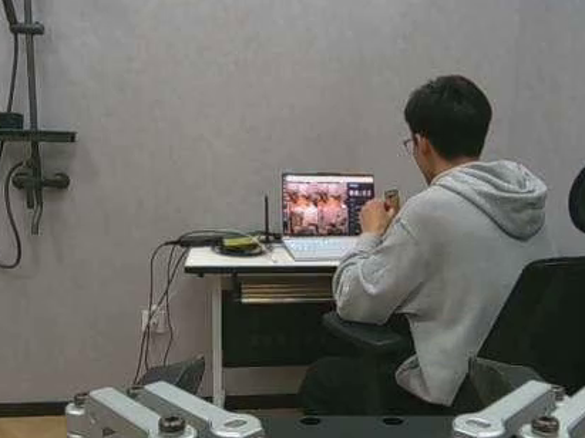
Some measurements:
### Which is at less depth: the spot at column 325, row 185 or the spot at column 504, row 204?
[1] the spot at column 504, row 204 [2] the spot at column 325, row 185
1

